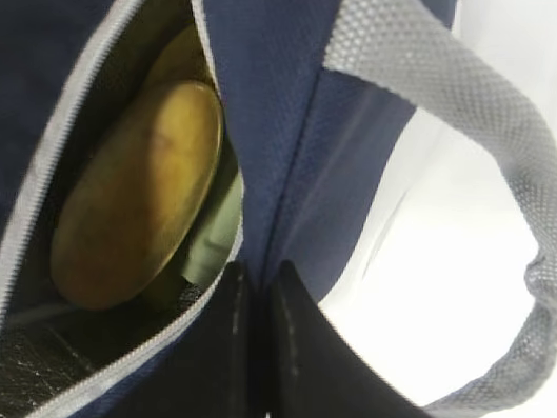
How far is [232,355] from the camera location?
0.264ft

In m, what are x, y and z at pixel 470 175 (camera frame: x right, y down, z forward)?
(0.121, -0.021, 0.331)

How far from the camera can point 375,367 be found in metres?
0.338

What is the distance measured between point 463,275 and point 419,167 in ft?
0.237

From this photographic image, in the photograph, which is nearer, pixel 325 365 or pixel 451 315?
pixel 325 365

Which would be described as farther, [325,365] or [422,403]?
[422,403]

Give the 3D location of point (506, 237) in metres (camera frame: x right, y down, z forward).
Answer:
(0.140, 0.017, 0.324)

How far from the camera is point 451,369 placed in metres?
0.327

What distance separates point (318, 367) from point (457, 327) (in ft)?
0.905

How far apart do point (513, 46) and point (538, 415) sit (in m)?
0.224

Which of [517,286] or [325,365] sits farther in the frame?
[517,286]

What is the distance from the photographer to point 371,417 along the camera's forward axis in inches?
2.57

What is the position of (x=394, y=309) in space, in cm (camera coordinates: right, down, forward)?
(7.4, 6.4, 33.7)

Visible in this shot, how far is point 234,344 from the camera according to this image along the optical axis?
84 millimetres

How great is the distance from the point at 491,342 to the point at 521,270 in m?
0.048

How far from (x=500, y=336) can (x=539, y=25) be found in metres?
0.194

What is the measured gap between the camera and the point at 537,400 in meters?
0.315

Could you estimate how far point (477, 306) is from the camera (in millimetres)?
326

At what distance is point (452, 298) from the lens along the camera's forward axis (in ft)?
1.081

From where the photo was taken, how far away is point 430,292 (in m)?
0.333

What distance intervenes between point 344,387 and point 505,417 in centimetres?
29.3
